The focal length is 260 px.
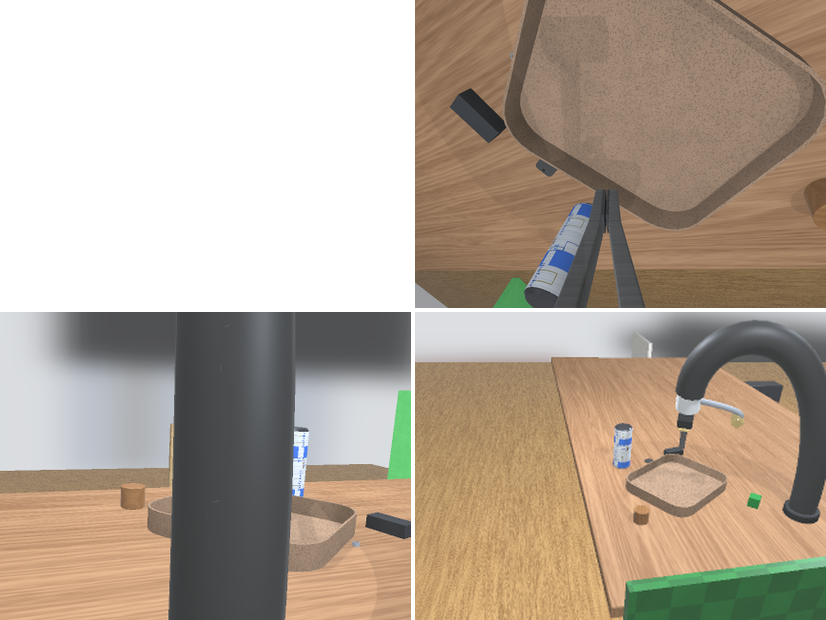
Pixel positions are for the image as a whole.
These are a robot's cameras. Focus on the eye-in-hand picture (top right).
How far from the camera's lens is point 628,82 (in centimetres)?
24.7

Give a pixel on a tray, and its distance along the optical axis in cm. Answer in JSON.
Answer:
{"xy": [658, 102], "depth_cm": 25.0}

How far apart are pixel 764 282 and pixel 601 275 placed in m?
1.137

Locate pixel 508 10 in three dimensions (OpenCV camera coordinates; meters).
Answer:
(-0.105, -0.135, 0.244)

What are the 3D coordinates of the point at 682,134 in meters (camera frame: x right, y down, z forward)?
(0.063, -0.020, 0.262)

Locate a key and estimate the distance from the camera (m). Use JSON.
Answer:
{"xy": [545, 168], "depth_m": 0.349}

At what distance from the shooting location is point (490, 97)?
1.021ft

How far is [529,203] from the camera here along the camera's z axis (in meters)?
0.413

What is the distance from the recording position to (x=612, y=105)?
267 millimetres

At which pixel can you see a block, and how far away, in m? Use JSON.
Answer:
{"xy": [478, 114], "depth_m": 0.306}

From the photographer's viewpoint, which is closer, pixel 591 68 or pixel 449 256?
pixel 591 68

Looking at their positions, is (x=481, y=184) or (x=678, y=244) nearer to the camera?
(x=678, y=244)

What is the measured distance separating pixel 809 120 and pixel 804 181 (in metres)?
0.078

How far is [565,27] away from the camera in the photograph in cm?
23.5

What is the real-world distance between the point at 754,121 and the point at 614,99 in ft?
0.435

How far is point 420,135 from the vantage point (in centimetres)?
39.5

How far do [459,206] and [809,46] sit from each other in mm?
558

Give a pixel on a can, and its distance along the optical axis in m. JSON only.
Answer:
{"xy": [558, 259], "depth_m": 0.295}

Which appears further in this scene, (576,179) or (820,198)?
(576,179)

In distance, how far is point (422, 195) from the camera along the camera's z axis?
0.501 m

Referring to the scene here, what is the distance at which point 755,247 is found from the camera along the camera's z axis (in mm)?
327
